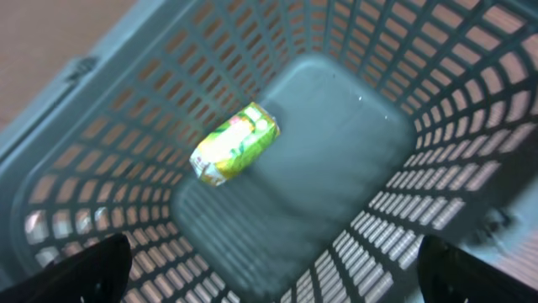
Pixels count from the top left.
width of the green-yellow packet = 0.070 meters.
the green-yellow packet length = 0.142 meters.
